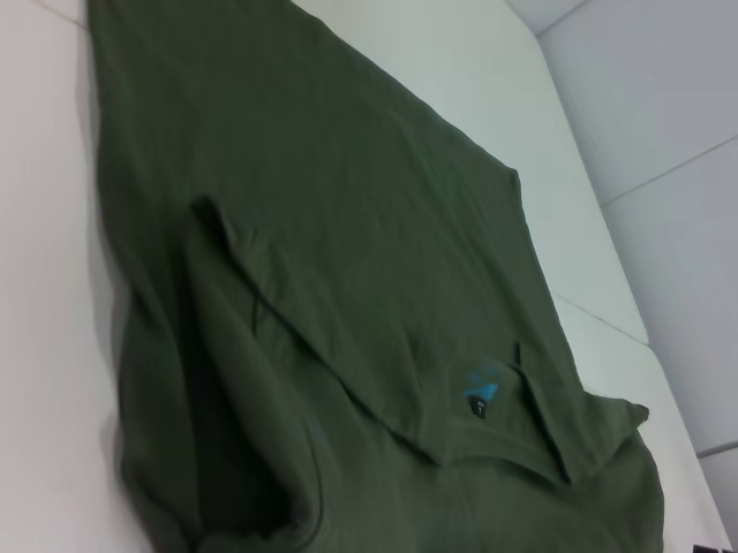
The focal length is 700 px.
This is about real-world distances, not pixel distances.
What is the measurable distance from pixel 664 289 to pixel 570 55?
416mm

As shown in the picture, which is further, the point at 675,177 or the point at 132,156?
the point at 675,177

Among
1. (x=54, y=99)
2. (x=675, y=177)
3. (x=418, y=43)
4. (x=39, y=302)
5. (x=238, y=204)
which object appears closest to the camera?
(x=39, y=302)

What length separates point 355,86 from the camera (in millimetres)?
553

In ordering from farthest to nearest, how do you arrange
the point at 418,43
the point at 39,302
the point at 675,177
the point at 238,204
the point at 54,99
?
the point at 675,177 > the point at 418,43 > the point at 238,204 > the point at 54,99 > the point at 39,302

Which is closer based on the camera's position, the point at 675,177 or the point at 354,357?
the point at 354,357

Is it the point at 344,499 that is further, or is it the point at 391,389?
the point at 391,389

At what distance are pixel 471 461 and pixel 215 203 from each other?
9.65 inches

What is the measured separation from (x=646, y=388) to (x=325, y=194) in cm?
54.0

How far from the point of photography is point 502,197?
2.283 feet

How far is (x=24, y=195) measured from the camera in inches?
11.21

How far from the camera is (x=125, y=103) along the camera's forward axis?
0.347 metres

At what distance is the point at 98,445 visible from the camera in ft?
0.860

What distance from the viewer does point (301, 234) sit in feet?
1.356

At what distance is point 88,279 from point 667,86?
0.951m

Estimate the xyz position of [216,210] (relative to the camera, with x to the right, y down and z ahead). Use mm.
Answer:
(-65, -32, 313)

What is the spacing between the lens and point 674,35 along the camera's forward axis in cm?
102.1

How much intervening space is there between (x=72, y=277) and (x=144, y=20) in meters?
0.174

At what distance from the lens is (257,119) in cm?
43.0

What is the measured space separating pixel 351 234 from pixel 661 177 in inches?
27.40

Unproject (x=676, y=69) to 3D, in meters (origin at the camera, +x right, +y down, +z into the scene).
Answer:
(0.448, -0.302, 1.010)

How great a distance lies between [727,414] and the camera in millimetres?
869

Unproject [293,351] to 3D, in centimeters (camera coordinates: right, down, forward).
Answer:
(-3.4, 3.6, 35.2)
